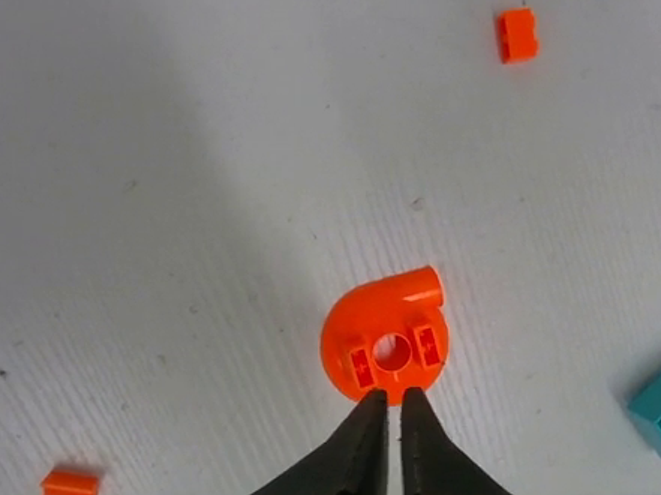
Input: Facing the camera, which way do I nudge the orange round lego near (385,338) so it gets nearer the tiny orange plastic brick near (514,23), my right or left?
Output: Left.
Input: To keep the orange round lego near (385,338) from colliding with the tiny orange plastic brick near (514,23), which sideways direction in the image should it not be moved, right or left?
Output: Right.
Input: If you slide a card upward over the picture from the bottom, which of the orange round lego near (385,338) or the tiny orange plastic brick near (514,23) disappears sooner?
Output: The orange round lego.
